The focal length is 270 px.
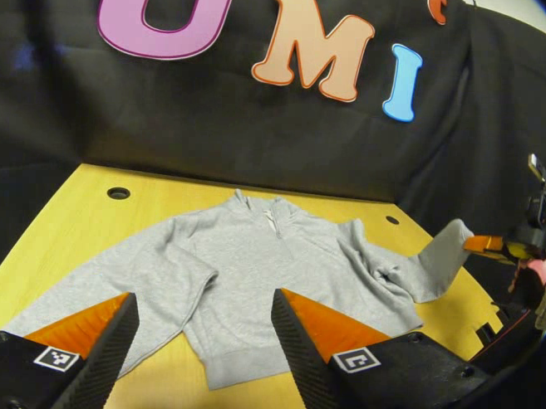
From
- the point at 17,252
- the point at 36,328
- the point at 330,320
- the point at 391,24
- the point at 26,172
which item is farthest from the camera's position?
the point at 391,24

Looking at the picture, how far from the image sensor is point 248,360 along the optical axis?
0.282 m

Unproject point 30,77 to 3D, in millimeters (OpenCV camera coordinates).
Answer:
(-491, -302, 317)

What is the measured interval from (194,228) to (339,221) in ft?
1.334

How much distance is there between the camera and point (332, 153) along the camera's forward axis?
738mm

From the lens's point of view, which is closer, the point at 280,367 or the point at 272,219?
the point at 280,367

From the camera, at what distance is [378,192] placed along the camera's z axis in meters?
0.907

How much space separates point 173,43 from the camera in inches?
16.26

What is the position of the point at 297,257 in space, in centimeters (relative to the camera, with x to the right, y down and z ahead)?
(5.3, 11.9, 52.1)

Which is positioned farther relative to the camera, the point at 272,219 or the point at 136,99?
the point at 272,219

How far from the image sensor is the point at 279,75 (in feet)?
1.799

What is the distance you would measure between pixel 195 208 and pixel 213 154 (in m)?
0.165

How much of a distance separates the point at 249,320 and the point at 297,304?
0.252 m

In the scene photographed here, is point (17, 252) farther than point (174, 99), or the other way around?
point (174, 99)

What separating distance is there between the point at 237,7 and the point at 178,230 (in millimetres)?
535

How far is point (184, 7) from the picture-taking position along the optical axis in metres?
0.366

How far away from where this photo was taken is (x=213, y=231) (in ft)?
1.664

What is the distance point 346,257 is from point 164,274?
1.286ft

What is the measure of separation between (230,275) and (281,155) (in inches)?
15.62

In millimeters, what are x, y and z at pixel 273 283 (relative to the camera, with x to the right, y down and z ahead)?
(5, 151, 434)

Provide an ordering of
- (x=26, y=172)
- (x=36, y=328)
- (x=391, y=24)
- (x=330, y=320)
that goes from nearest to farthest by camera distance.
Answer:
1. (x=330, y=320)
2. (x=36, y=328)
3. (x=26, y=172)
4. (x=391, y=24)

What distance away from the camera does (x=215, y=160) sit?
63.7 cm

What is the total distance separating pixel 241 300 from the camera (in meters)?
0.376
